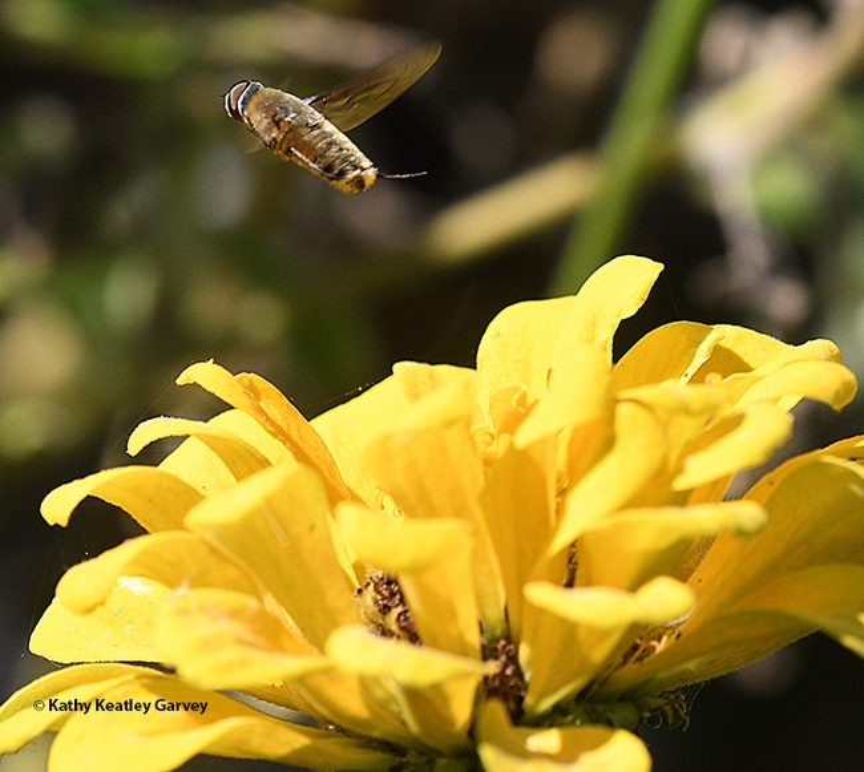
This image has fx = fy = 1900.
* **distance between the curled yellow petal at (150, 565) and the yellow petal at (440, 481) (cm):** 2.4
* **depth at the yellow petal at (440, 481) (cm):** 15.0
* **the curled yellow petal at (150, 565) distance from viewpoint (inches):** 6.0
